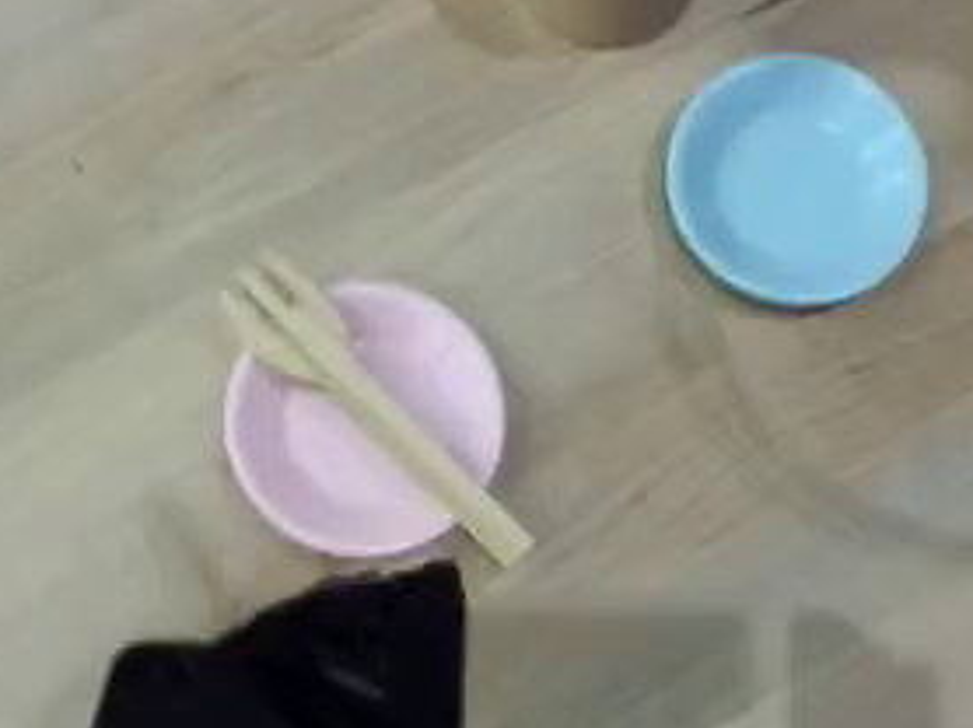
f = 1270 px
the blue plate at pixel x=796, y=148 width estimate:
3.1 inches
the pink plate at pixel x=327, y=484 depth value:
14.3 inches
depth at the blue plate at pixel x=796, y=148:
15.3 inches
